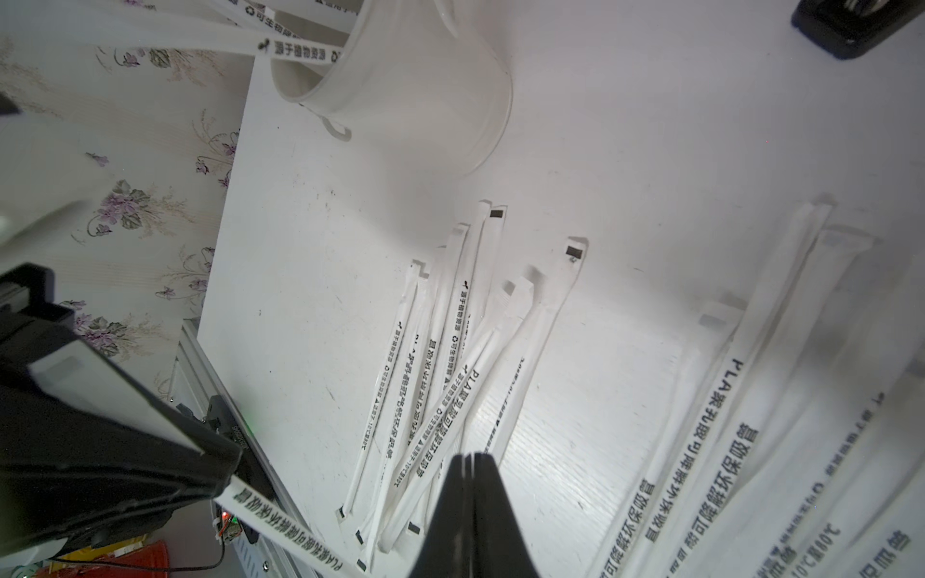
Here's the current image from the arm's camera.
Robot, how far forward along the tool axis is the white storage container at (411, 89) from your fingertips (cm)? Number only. 12.7
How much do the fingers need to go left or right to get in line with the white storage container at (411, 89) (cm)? left by 3.0
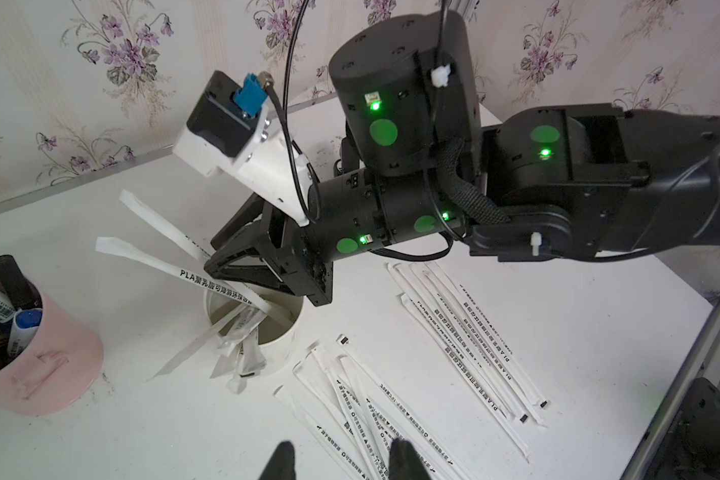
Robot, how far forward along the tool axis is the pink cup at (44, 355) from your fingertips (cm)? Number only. 15.7
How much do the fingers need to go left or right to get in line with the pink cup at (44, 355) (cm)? left by 25.3
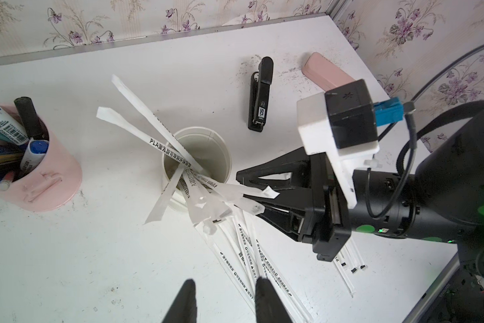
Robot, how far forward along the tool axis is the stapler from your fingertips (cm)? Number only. 39.8
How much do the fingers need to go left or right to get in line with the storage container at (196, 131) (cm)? left by 5.0
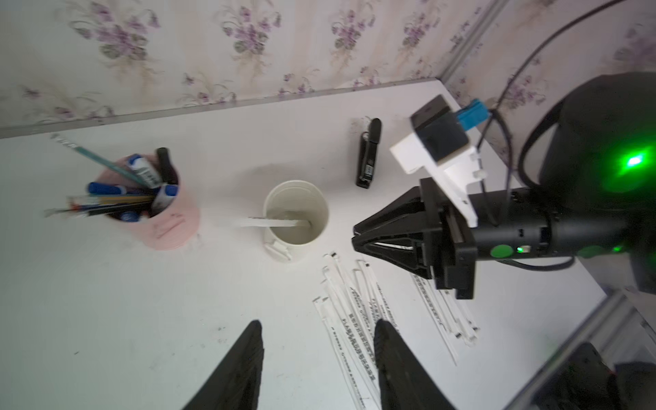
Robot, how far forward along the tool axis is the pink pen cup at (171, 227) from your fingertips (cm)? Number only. 20.0
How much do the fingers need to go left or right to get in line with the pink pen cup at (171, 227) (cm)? left by 20.5
